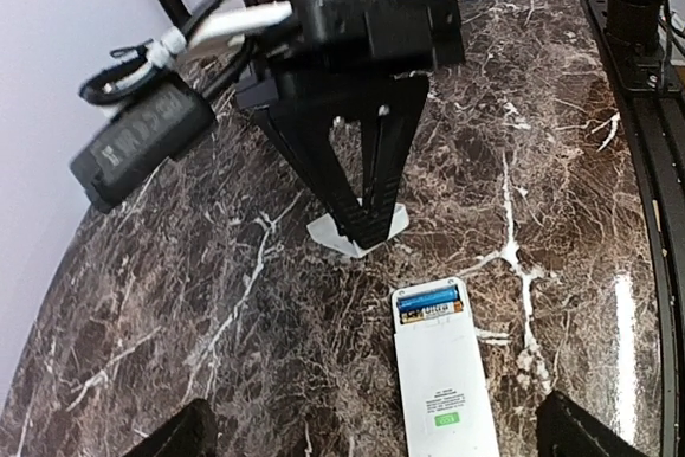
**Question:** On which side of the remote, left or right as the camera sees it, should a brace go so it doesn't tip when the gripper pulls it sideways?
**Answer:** left

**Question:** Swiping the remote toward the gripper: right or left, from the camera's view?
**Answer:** left

